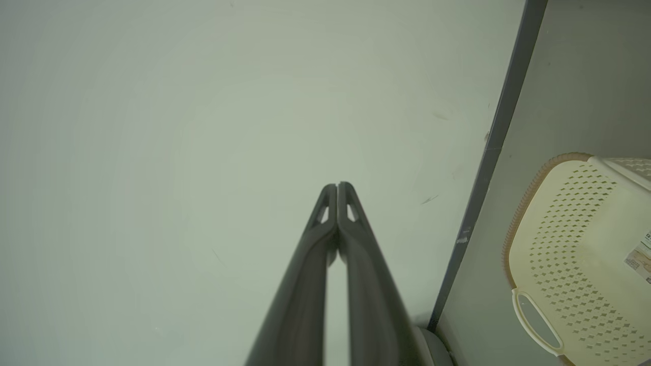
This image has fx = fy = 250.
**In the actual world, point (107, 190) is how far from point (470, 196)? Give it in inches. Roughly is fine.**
Roughly 35 inches in a straight line.

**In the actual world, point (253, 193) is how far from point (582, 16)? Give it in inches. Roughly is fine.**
Roughly 28 inches in a straight line.

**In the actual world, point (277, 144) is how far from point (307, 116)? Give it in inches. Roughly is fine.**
Roughly 4 inches in a straight line.

